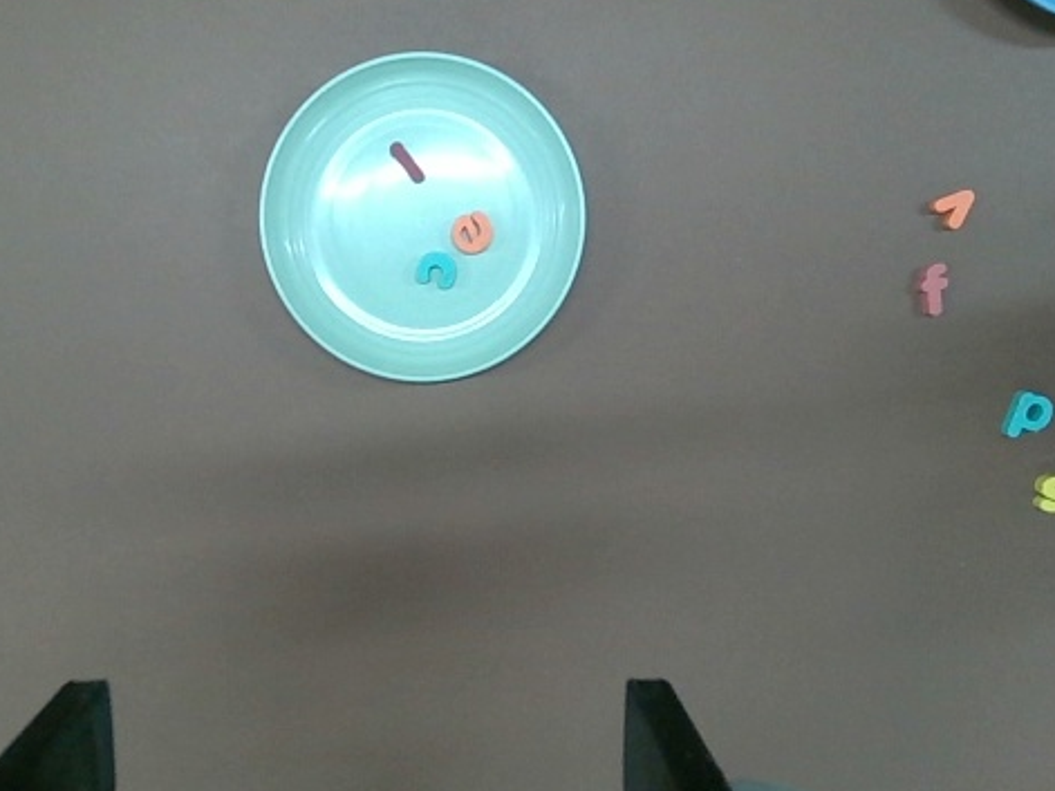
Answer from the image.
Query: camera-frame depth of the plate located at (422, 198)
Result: 54.3cm
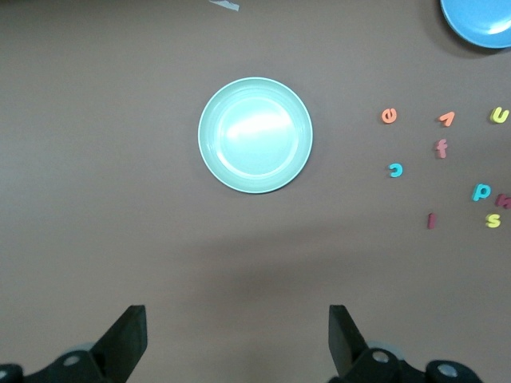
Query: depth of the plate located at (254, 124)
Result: 54.8cm
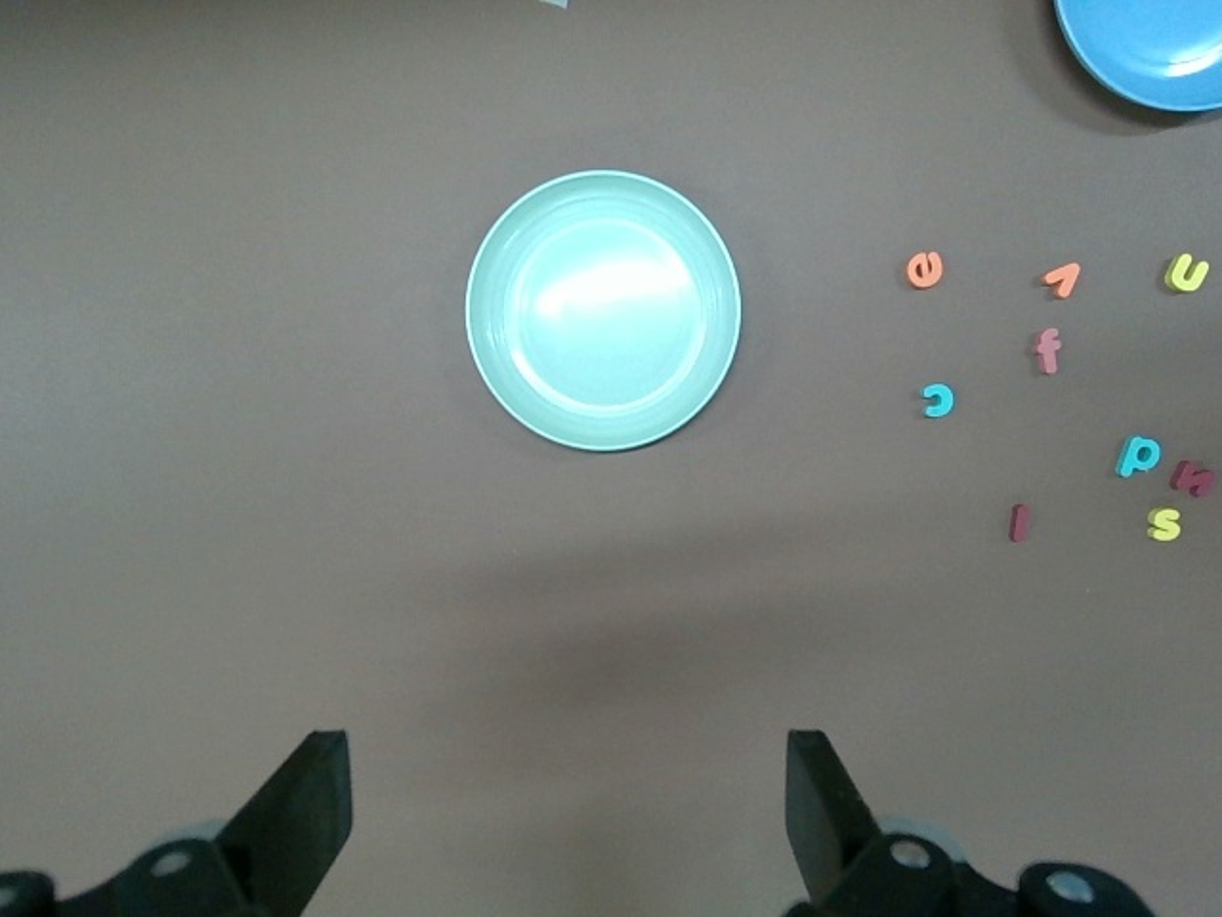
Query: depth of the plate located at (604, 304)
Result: 54.7cm
